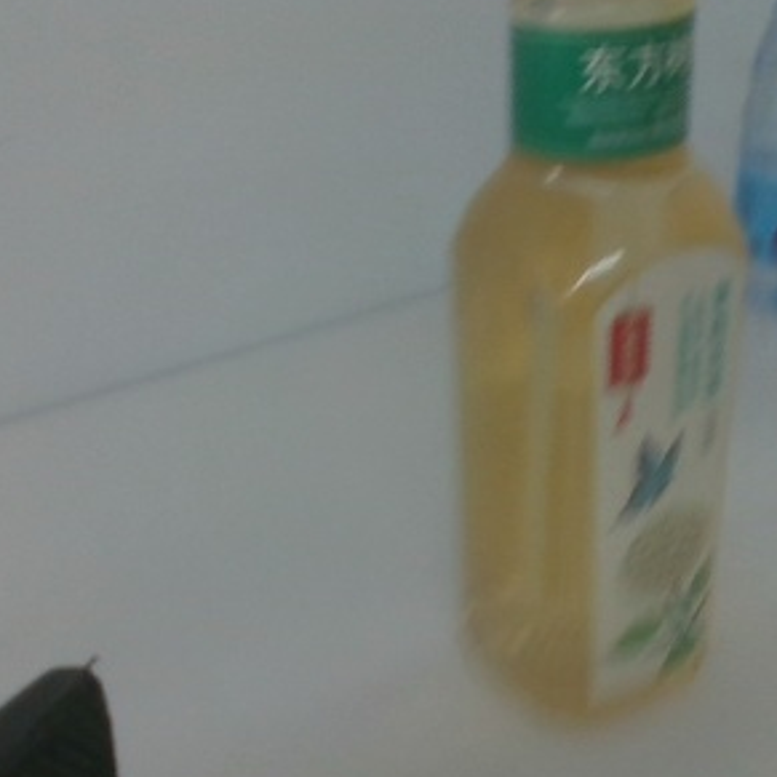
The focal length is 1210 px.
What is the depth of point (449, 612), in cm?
37.3
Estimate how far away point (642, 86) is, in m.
0.24
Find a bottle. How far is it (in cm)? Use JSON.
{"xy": [602, 246], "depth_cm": 25.6}
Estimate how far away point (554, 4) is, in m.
0.24
